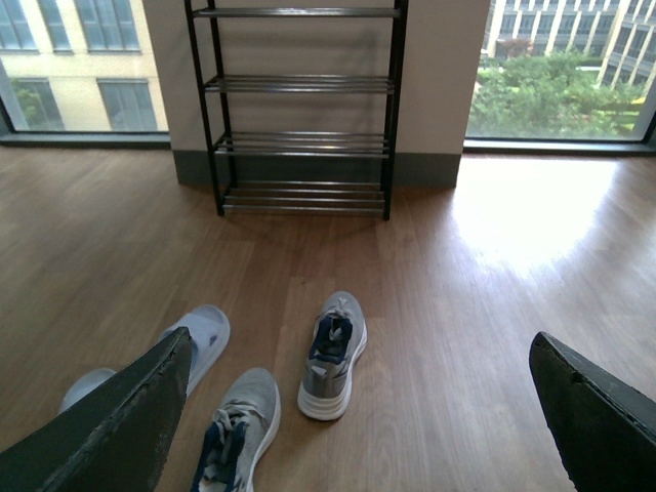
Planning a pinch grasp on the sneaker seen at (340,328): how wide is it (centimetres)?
8.0 centimetres
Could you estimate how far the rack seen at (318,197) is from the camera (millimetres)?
1291 millimetres
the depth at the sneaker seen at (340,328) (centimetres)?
68.2 centimetres
